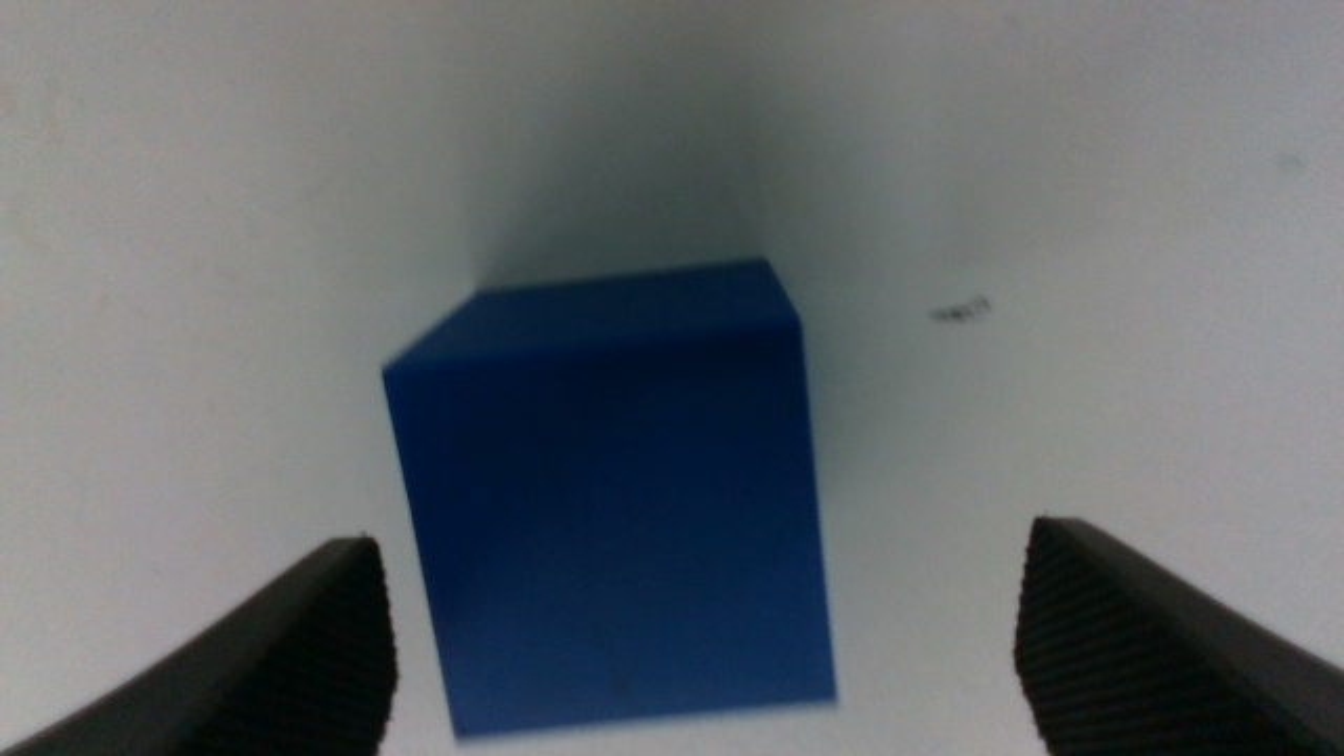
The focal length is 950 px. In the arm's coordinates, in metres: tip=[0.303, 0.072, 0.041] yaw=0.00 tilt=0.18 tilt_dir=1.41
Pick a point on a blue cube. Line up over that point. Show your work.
Blue cube: pixel (612, 505)
Going straight down, the gripper lands at: (712, 611)
Gap right in the picture ~ -0.014 m
Gap up in the picture ~ 0.016 m
Picture right, in the arm's axes = (cos(yaw), sin(yaw)) = (cos(0.00), sin(0.00)) = (1.000, 0.000)
Picture up, in the arm's axes = (-sin(yaw), cos(yaw)) = (0.000, 1.000)
Move = gap right * picture right + gap up * picture up = -0.014 * (1.000, 0.000) + 0.016 * (0.000, 1.000) = (-0.014, 0.016) m
Target = tip + move = (0.303, 0.072) + (-0.014, 0.016) = (0.289, 0.088) m
Distance to move = sqrt((-0.014)**2 + 0.016**2) = 0.021 m
Lined up to begin with (within 0.02 m)? 0.021 >= 0.02, so no
